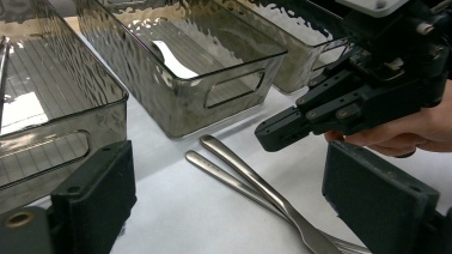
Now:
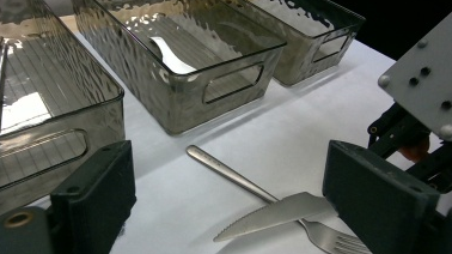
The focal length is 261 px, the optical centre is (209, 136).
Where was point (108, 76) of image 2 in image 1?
[112, 78]
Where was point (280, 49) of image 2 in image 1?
[281, 57]
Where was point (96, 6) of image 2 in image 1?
[100, 8]
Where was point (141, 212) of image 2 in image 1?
[141, 214]
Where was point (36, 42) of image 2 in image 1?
[38, 42]
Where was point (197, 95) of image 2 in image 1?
[199, 99]
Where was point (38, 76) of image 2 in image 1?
[40, 75]
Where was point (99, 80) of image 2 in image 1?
[103, 82]
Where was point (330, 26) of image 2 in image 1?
[329, 36]
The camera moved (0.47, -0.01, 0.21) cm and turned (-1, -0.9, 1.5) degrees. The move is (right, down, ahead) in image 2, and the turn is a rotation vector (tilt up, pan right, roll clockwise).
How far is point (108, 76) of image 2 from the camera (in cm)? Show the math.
Same point in image 1: (112, 78)
Lens distortion: small
Corrected for the turn = (112, 78) rotated by (1, 0.9, -1.5) degrees = (115, 76)
Parallax in x = 115 - 108 = 7 px, too small to triangulate
Depth ≈ 20.4 cm
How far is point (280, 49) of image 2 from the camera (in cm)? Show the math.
Same point in image 1: (281, 57)
Lens distortion: small
Corrected for the turn = (281, 57) rotated by (1, 0.9, -1.5) degrees = (284, 50)
Parallax in x = 284 - 280 = 4 px, too small to triangulate
Depth ≈ 28.5 cm
